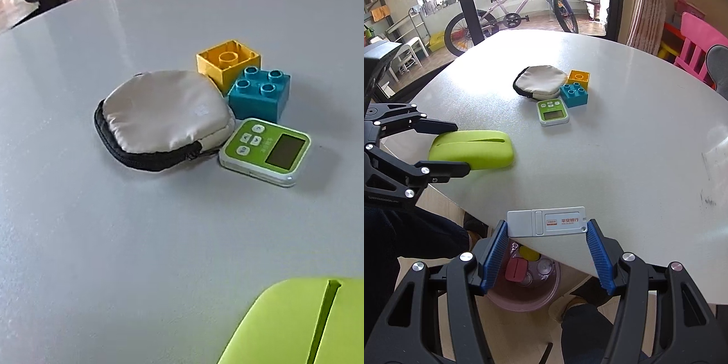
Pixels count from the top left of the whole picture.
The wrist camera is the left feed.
greater camera distance (the yellow brick at column 229, row 62, point column 33, row 310) ... the yellow brick at column 229, row 62
greater camera distance (point column 361, row 261, the white table at column 44, row 261) ... the white table at column 44, row 261
greater camera distance (the teal brick at column 259, row 90, point column 94, row 274) ... the teal brick at column 259, row 90
greater camera distance (point column 17, row 14, the green timer at column 266, row 151) ... point column 17, row 14
greater camera distance (the grey pouch at column 160, row 119, point column 300, row 213) ... the grey pouch at column 160, row 119
greater camera distance (point column 124, row 265, point column 69, row 39) ... point column 69, row 39
spatial distance the yellow brick at column 229, row 62 to the grey pouch at column 160, row 119 ... 0.07 metres
line length point column 300, row 213 to point column 33, row 310 ... 0.15 metres
